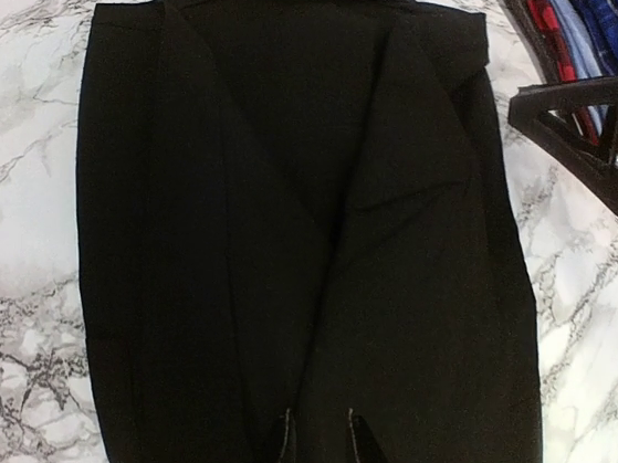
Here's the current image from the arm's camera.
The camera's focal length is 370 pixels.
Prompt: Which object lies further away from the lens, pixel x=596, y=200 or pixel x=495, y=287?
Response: It would be pixel x=596, y=200.

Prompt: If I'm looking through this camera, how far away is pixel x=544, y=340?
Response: That's 8.8 inches.

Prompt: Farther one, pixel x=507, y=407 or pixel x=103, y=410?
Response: It's pixel x=507, y=407.

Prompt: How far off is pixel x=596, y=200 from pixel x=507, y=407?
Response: About 8.2 inches apart.

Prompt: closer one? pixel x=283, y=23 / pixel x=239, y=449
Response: Closer: pixel x=239, y=449

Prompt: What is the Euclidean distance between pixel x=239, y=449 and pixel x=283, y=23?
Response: Approximately 9.5 inches.

